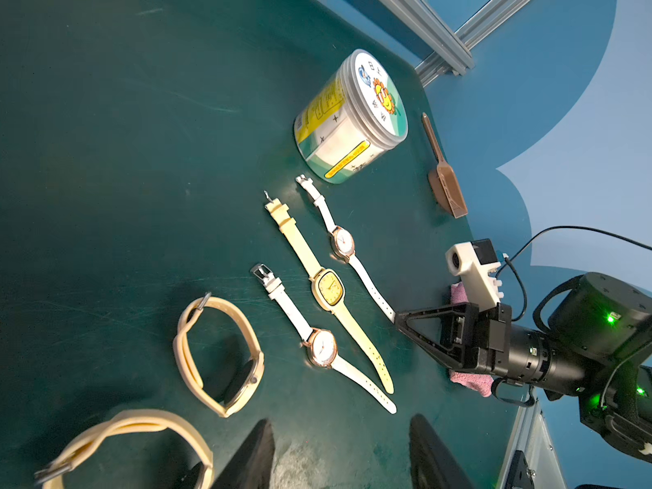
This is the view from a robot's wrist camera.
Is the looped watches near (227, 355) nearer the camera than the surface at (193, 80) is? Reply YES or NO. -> YES
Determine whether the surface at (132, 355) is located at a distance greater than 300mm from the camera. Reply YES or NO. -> NO
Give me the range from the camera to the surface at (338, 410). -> That's 23cm.
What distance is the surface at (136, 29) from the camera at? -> Maybe 22cm.
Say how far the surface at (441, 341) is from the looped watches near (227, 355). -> Around 23cm.
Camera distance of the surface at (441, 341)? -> The depth is 29cm.
